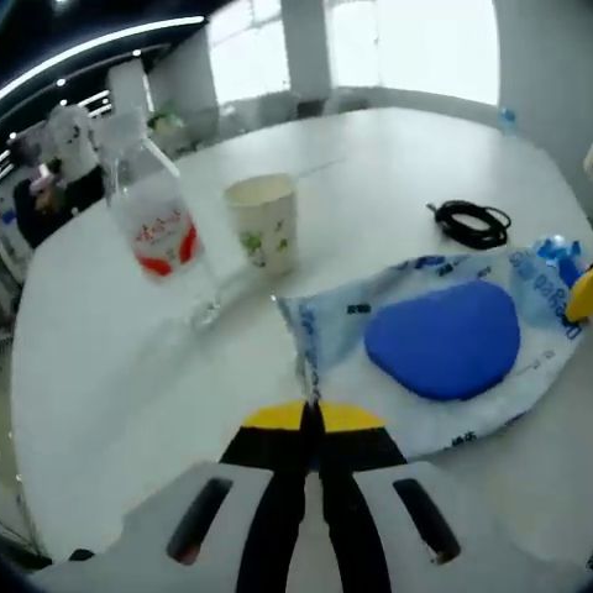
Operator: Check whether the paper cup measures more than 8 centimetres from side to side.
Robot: no
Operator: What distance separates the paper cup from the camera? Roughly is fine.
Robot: 20 centimetres
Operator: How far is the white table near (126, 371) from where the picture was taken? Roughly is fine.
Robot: 17 centimetres
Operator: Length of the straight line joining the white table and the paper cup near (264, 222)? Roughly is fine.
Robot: 17 centimetres
